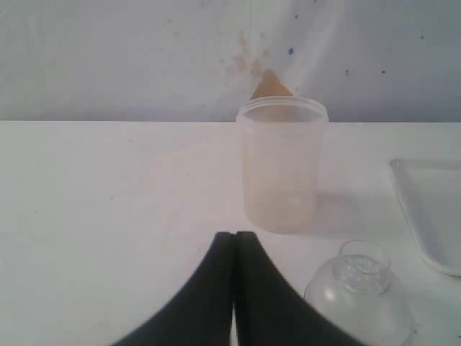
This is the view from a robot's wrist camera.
**Operator check: the frosted cup at (282, 127) left or right of TCP?**
Right

**Forward gap along the approach axis between gripper tips and the frosted cup at (282, 127)?**
Approx. 0.234 m

